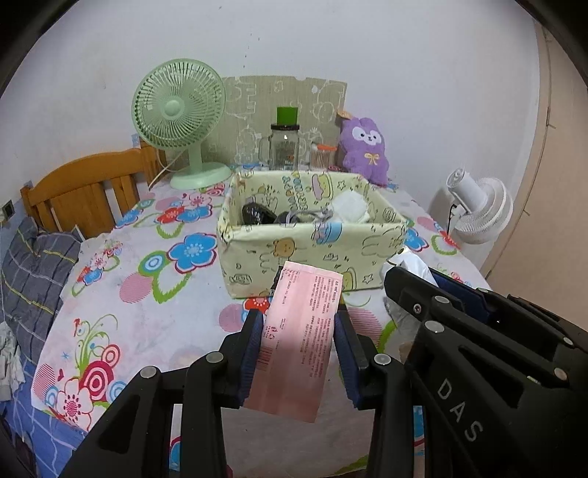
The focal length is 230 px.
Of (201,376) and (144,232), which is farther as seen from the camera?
(144,232)

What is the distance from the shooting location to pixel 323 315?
4.80 inches

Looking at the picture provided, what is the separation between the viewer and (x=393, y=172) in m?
0.716

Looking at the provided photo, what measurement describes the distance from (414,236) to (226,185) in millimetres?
434

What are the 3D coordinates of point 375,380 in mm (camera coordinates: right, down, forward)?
(28, 43, 68)

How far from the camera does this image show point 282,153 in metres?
0.514

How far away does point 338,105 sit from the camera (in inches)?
22.14

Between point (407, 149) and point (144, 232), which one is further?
point (407, 149)

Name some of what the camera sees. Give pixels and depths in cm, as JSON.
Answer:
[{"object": "flat pink packet", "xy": [308, 294], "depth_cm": 13.1}, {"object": "flowered tablecloth", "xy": [154, 324], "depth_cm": 21.5}]

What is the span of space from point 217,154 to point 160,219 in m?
0.341

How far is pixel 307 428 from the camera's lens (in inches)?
5.93

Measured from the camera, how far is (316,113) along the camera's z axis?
1.887 feet

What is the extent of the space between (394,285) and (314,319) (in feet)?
0.157

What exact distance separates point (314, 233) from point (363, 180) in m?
0.170

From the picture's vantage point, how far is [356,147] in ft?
1.796

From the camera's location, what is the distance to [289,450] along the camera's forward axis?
0.134m

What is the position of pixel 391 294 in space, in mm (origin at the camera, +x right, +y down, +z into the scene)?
(54, 21, 118)
